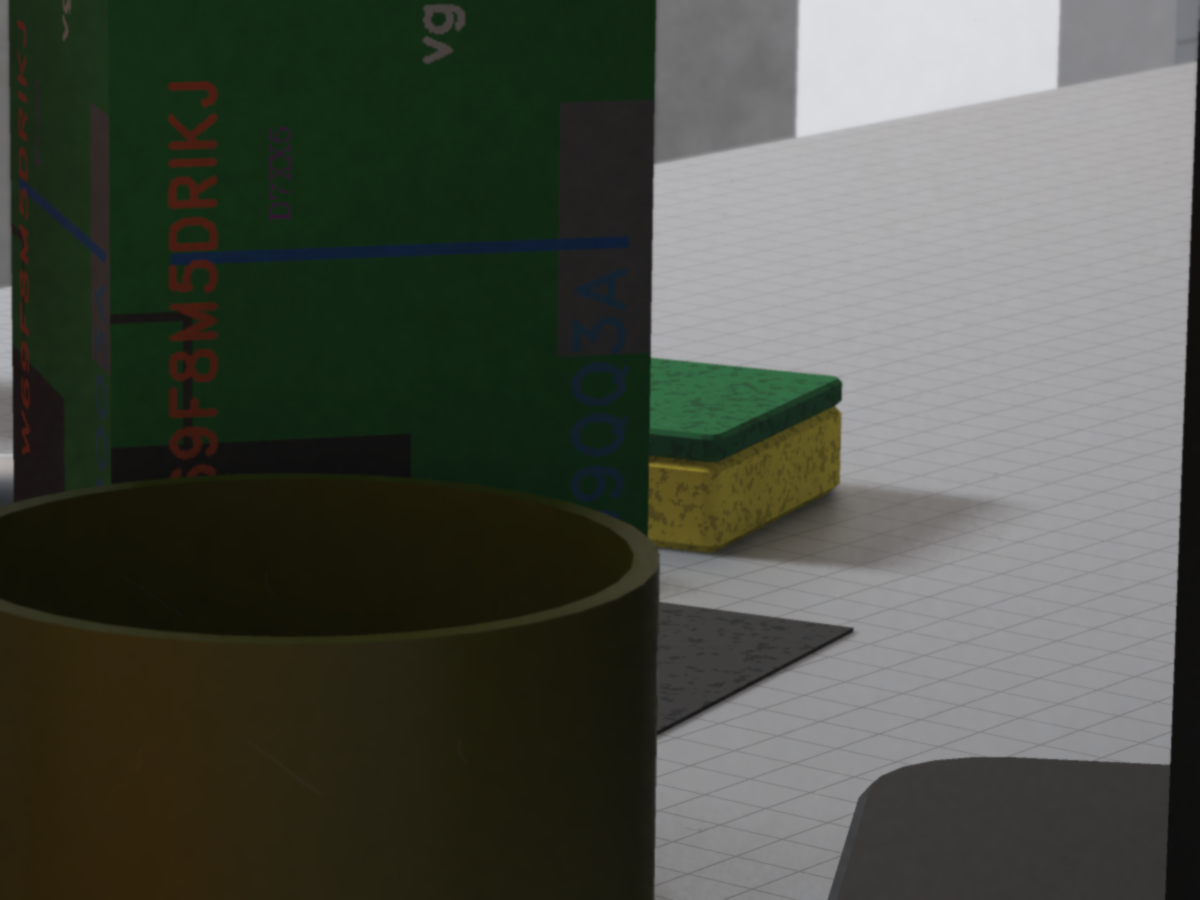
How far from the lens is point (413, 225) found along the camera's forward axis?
25.31 inches

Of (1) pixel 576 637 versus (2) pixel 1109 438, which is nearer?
(1) pixel 576 637

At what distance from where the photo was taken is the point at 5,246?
4.296 meters

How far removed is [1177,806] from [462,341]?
168 mm

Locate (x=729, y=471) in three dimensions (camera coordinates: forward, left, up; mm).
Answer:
(1095, -27, -5)

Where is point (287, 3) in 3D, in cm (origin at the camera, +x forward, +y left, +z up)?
(63.2, 3.8, 5.5)

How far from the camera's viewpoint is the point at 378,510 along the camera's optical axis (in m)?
0.633

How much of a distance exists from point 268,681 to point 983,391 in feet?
2.382

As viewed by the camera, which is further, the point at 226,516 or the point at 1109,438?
the point at 1109,438

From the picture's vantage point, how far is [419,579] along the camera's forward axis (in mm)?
634

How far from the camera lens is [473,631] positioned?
22.06 inches

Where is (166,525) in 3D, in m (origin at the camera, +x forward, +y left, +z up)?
(0.631, 0.053, -0.009)

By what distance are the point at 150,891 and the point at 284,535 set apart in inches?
3.26

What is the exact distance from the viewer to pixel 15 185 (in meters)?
0.693

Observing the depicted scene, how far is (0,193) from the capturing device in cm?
428.5

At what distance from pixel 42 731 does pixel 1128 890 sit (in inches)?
11.94

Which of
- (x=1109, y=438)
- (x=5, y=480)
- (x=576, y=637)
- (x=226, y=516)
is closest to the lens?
(x=576, y=637)

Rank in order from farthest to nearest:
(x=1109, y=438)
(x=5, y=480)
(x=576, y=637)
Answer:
(x=1109, y=438) > (x=5, y=480) > (x=576, y=637)

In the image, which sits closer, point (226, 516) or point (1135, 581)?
point (226, 516)

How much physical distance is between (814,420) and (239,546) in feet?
1.684

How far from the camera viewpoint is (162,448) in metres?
0.640

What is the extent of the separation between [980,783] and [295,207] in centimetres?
28.4

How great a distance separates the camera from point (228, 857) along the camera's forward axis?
0.559 metres
